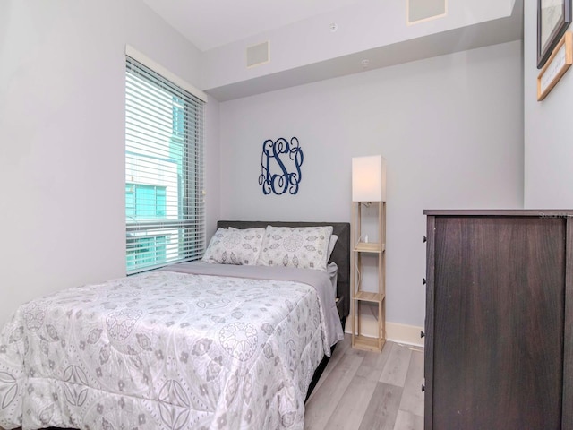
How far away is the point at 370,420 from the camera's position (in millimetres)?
1562

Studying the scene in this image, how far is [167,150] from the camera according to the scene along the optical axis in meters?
2.70

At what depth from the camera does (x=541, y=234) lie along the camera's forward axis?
0.88m

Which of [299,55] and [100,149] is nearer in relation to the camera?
[100,149]

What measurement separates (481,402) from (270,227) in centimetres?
208

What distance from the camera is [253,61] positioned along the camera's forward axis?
2.79m

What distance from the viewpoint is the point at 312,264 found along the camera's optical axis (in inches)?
94.5

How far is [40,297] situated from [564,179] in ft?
8.58

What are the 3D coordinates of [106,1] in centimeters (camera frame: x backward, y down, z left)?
(-209, -158, 133)

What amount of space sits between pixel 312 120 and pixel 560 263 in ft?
7.96

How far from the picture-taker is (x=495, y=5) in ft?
6.51

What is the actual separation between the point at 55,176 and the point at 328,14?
8.16ft

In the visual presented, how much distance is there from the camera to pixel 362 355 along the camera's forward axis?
2.33 meters

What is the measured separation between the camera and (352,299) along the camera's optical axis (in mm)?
2455

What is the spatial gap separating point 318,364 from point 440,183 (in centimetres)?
180

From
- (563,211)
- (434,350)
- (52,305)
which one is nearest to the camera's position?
(563,211)

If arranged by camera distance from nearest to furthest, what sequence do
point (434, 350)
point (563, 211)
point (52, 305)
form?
point (563, 211), point (434, 350), point (52, 305)

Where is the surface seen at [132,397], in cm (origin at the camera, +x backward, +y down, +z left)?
(-119, 77, 65)

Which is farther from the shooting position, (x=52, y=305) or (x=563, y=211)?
(x=52, y=305)

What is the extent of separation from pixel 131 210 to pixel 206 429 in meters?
1.82

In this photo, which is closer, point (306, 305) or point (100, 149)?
point (306, 305)

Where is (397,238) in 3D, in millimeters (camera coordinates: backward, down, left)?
(-2602, 219, -1019)

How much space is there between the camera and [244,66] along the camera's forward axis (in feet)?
9.32
